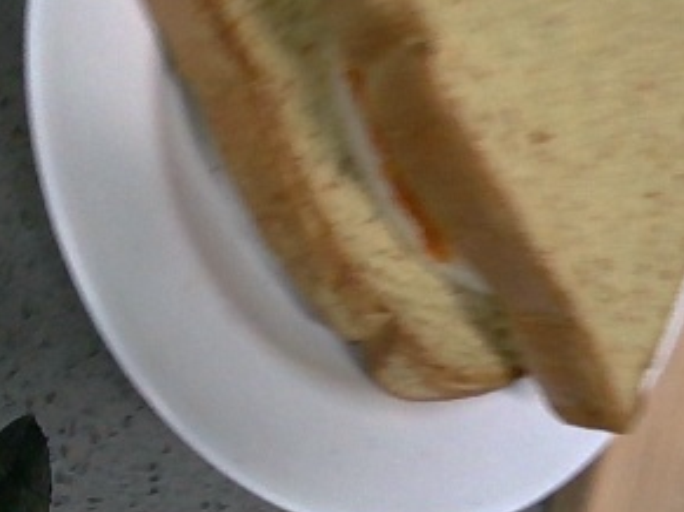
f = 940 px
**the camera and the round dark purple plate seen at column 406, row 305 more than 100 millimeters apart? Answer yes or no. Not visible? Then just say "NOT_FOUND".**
NOT_FOUND

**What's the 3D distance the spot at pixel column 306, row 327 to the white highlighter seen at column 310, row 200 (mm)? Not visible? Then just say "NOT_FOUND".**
NOT_FOUND

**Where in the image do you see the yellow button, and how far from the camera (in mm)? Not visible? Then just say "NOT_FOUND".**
NOT_FOUND

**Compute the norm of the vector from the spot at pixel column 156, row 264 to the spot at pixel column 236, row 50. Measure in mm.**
roughly 42 millimeters

